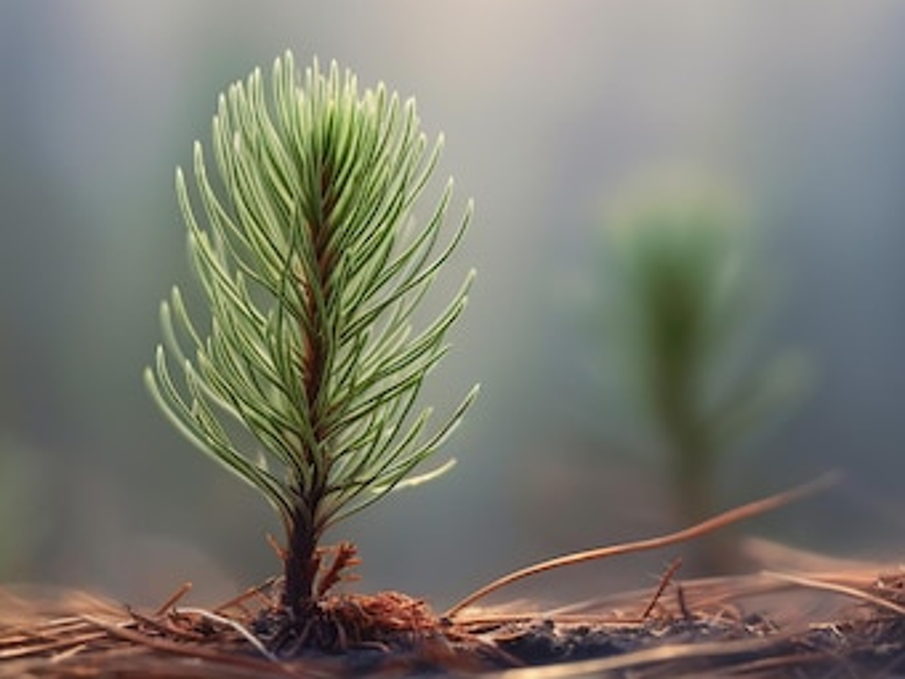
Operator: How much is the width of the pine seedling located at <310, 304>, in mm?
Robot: 52 mm, roughly.
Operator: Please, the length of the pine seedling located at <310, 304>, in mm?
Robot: Around 96 mm long.
